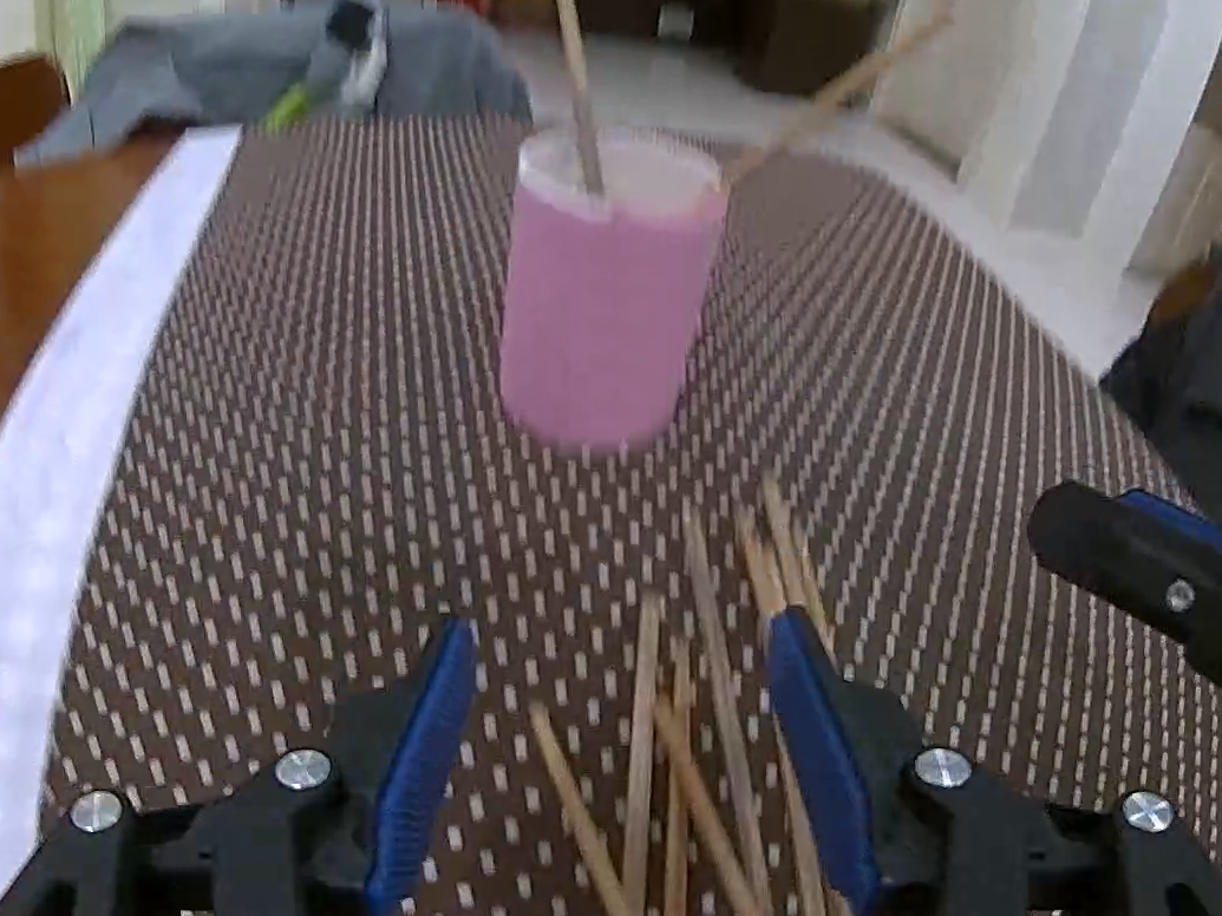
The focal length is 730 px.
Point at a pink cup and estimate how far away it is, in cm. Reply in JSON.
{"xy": [607, 281], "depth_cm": 23.9}
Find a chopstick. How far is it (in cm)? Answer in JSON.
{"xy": [581, 824], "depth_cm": 17.7}
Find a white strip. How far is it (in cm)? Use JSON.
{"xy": [10, 563], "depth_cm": 19.5}
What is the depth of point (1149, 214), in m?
2.386
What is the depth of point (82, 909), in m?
0.045
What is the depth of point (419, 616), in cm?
22.3
